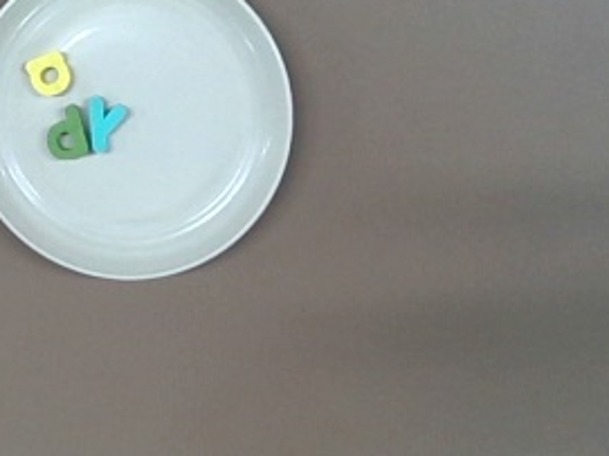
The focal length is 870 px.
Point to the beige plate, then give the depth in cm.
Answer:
(205, 216), 55.0 cm

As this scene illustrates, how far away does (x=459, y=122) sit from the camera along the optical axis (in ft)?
1.864

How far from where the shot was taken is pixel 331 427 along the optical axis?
60.7 centimetres

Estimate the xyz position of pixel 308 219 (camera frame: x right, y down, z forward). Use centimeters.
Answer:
(0.2, -0.6, 56.9)

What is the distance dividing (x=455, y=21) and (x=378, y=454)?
29.5 cm

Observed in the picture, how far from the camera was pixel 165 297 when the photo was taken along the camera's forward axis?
56.8 centimetres

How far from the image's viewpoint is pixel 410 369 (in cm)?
60.5

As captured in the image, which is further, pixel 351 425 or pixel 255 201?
pixel 351 425

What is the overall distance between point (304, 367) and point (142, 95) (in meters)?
0.212

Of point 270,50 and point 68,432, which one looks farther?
point 68,432

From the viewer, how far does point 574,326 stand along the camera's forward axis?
613 mm

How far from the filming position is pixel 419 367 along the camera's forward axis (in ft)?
1.985

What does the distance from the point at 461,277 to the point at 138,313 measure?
21.4 centimetres

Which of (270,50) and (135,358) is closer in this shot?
(270,50)

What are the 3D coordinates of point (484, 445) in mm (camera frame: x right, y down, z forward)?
(122, 150, 626)

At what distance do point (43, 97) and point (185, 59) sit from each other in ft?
0.297

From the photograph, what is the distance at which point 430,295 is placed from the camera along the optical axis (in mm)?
594

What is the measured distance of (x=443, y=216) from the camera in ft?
1.909
